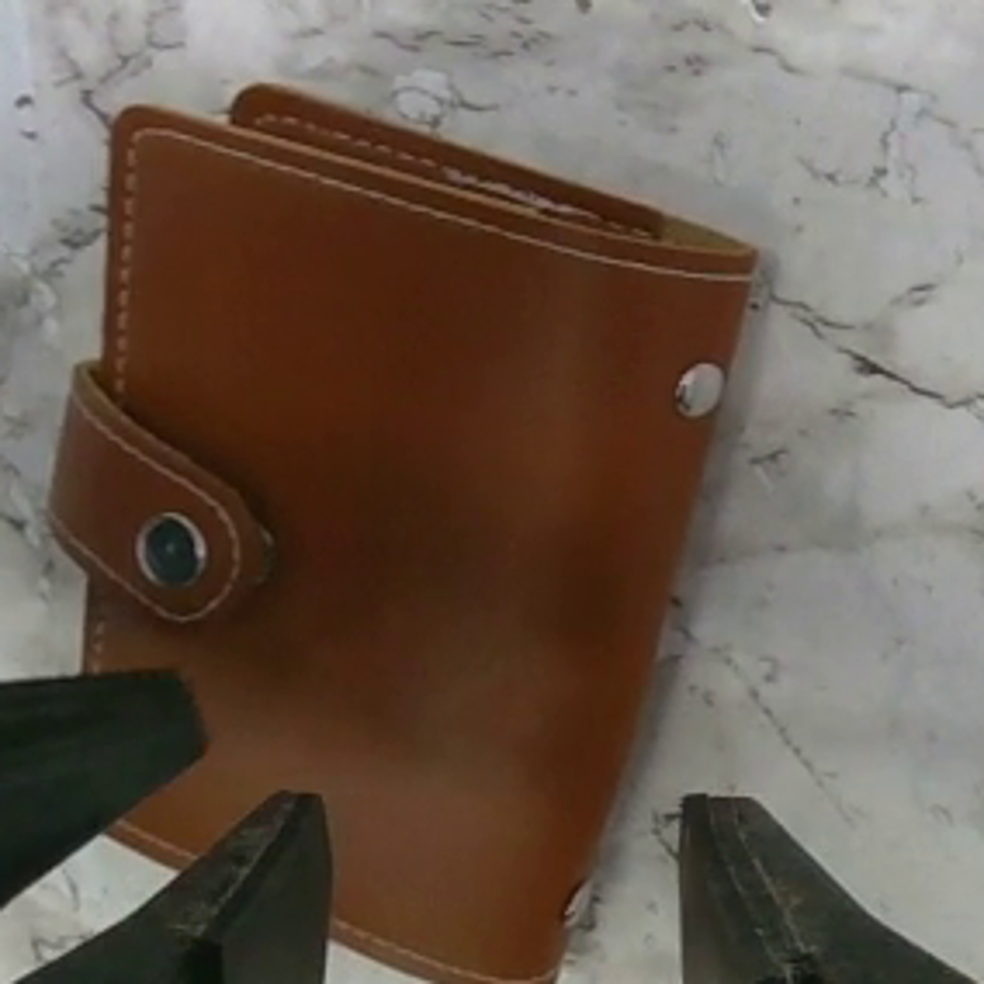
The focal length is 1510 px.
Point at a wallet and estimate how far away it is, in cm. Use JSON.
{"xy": [407, 379], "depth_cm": 17.7}
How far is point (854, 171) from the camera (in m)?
0.169
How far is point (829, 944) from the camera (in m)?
0.101
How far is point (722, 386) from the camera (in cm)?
17.8
